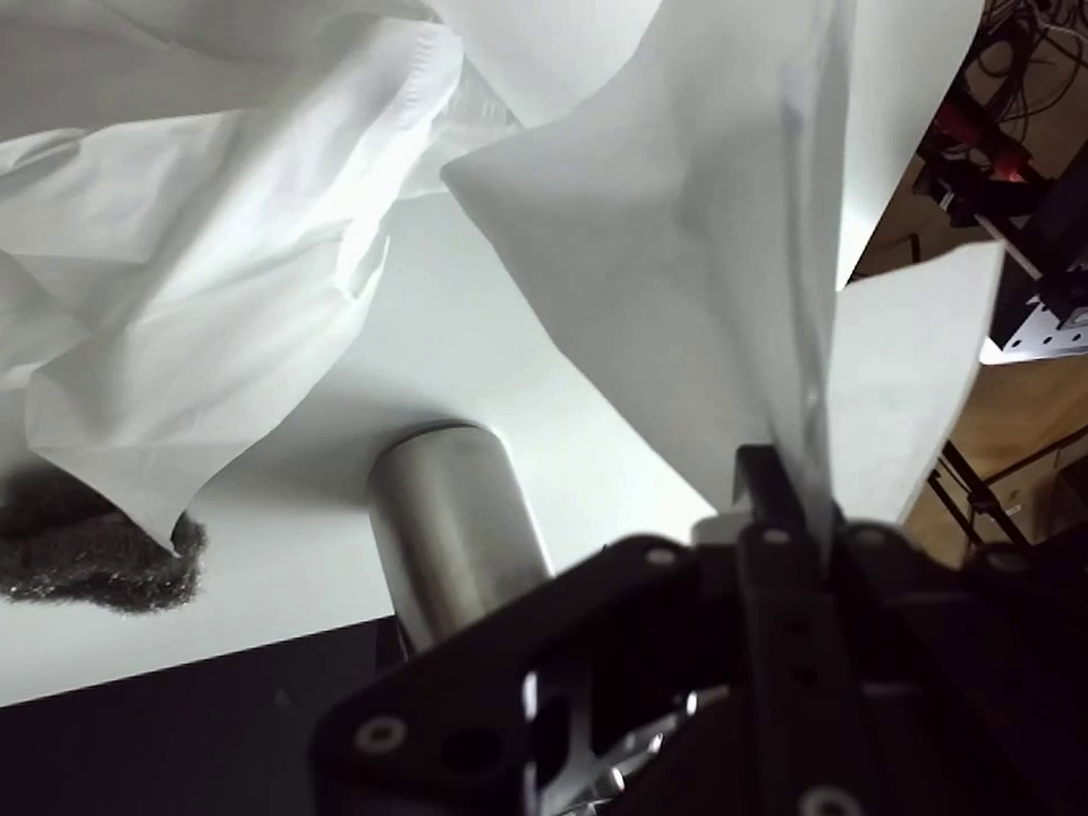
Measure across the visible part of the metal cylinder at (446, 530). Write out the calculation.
Real size ≈ 8.7 cm
Opposite edges: (380, 555), (525, 501)
Apparent size = √((525 − 380)² + (555 − 501)²) = 155 px
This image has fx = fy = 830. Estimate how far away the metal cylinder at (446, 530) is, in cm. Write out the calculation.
Depth = focal length × real size ÷ apparent size = 830 × 8.7 ÷ 155 = 46.6 cm
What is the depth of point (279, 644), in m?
0.624
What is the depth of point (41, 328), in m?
0.286
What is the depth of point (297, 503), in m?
0.502
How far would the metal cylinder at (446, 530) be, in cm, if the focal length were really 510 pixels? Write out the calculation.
Depth = focal length × real size ÷ apparent size = 510 × 8.7 ÷ 155 = 28.6 cm
